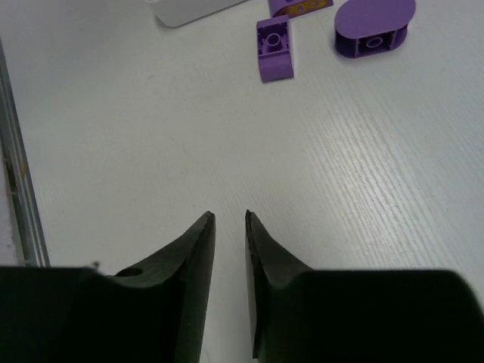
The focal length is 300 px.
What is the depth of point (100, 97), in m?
0.364
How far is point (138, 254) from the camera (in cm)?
31.5
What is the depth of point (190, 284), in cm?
9.9
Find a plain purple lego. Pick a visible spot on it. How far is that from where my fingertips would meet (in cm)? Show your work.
Where the fingertips would meet: pixel (229, 219), depth ≈ 14.9 cm
Plain purple lego: pixel (273, 30), depth ≈ 28.7 cm
Forward = object depth - fingertip depth = 28.7 - 14.9 = 13.8 cm
Right of the fingertips ≈ 3.7 cm
Down from the fingertips ≈ -16.8 cm
Distance = √(forward² + right² + down²) = √(13.8² + 3.7² + (-16.8)²) = 22.1 cm
